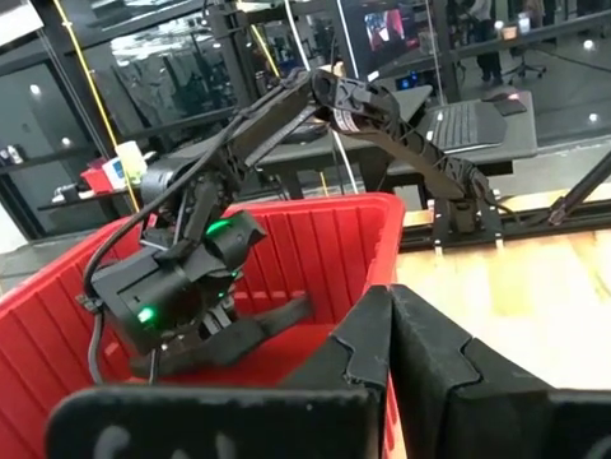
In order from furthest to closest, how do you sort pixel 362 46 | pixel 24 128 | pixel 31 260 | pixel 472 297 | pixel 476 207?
pixel 24 128 → pixel 31 260 → pixel 362 46 → pixel 476 207 → pixel 472 297

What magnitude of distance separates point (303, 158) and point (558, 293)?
0.759 m

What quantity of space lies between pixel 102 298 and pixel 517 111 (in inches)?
47.98

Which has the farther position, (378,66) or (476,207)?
(378,66)

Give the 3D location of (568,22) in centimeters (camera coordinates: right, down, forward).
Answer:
(217.6, -172.0, 318.5)

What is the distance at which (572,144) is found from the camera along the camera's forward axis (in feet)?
11.050

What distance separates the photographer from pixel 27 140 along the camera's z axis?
4.661 meters

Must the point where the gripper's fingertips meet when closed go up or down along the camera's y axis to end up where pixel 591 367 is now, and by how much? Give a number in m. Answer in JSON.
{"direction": "down", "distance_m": 0.140}

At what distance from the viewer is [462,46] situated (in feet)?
11.344

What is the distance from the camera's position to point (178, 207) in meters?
0.365

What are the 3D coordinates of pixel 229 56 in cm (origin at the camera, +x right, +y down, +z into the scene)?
(-20.4, -47.5, 116.2)

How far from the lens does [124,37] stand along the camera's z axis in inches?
161.58

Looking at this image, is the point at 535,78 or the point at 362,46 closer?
the point at 362,46

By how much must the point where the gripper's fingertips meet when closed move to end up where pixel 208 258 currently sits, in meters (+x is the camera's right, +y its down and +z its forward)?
(-0.109, 0.006, 0.279)

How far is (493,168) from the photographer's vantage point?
3.065 feet

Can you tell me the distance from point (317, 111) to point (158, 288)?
29.1 centimetres

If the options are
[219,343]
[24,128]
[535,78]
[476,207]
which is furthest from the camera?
[24,128]

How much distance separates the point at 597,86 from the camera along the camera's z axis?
3279 mm

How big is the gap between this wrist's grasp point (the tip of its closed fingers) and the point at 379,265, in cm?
28.2

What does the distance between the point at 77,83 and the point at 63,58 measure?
24.0 centimetres

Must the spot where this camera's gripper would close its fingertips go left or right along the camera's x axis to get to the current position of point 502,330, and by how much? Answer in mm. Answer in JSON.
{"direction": "right", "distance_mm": 246}

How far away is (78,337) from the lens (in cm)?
56.5

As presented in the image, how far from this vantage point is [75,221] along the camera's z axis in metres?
4.617

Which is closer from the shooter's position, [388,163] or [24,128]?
[388,163]

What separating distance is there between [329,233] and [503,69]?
11.915ft

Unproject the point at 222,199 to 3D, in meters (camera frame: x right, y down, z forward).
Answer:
(-0.073, -0.027, 0.379)

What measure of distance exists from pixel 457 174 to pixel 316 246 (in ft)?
0.930
